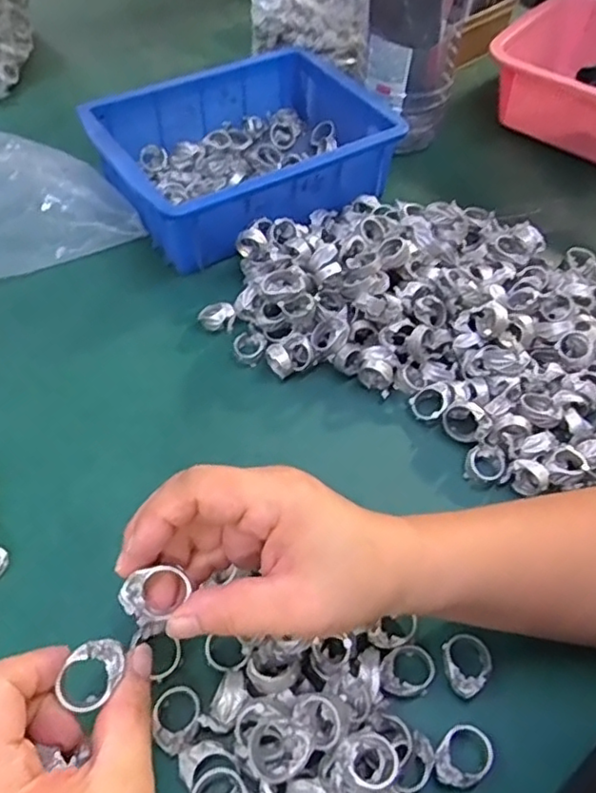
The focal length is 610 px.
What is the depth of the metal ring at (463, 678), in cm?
33.1
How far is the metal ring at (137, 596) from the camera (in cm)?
25.6
